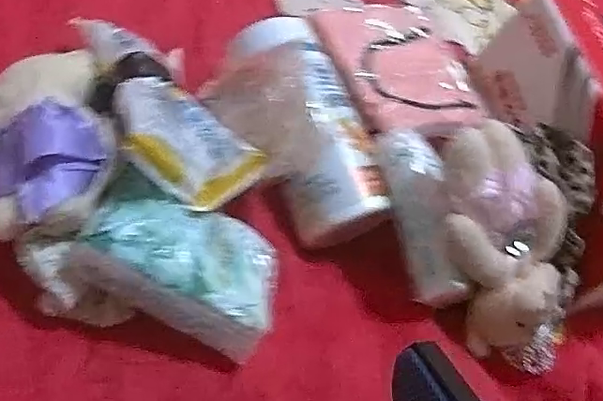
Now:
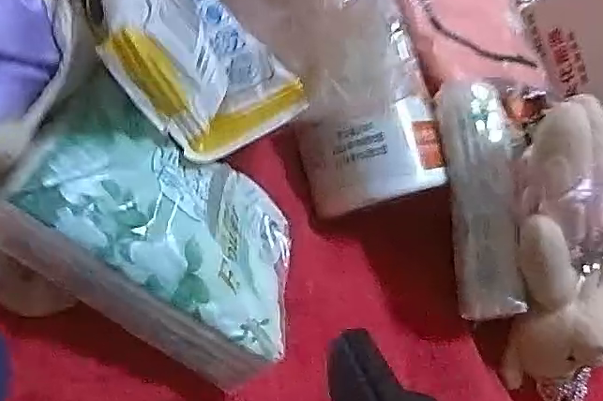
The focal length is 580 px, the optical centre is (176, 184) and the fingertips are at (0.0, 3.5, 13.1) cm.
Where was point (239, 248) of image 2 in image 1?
[232, 263]
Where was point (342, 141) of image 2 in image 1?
[304, 188]
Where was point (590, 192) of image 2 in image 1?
[497, 190]
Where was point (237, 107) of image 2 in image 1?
[219, 174]
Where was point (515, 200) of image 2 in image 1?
[440, 209]
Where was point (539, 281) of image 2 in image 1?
[468, 265]
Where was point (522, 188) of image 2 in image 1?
[443, 199]
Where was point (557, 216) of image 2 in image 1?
[472, 213]
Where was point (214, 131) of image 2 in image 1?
[206, 192]
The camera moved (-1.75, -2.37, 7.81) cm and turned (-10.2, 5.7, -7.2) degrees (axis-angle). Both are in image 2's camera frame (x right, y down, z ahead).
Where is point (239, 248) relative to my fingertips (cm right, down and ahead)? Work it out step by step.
In image 1: (232, 263)
Lens distortion: small
With the camera's turn undone = (232, 263) rotated by (10.2, -5.7, 7.2) degrees = (170, 162)
Shift in y = 162 - 248 = -86 px
Pixels from centre = 162 - 184 = -22 px
Depth = (focal length × move down - pixels from centre × move ahead) / shift = (580 × (-2.37) - (-22) × 7.81) / (-86) = (-1374.6 - (-171.82)) / (-86) = -1202.78 / (-86) = 14.0 cm
Right of the camera = (x - centre x) × depth / focal length = (239 - 176) × 14.0 / 580 = 1.5 cm
Down from the camera = (y - centre y) × depth / focal length = (248 - 184) × 14.0 / 580 = 1.5 cm
From the fingertips = (right, down, depth) - fingertips = (1.5, 1.5, 14.0) - (0.0, 3.5, 13.1) = (1.5, -2.0, 0.9) cm
Would the fingertips close on that exact spot? maybe
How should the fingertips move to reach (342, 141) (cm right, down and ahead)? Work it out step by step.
In image 1: (304, 188)
Lens distortion: small
With the camera's turn undone = (304, 188) rotated by (10.2, -5.7, 7.2) degrees = (251, 97)
Shift in x = 251 - 342 = -91 px
Pixels from centre = 251 - 176 = 75 px
Depth = (focal length × move right - pixels from centre × move ahead) / shift = (580 × (-1.75) - 75 × 7.81) / (-91) = (-1015 - 585.75) / (-91) = -1600.75 / (-91) = 17.6 cm
Right of the camera ≈ 5.2 cm
Down from the camera ≈ -1.4 cm
From the fingertips = (right, down, depth) - fingertips = (5.2, -1.4, 17.6) - (0.0, 3.5, 13.1) = (5.2, -4.9, 4.5) cm
Would the fingertips close on that exact spot? no
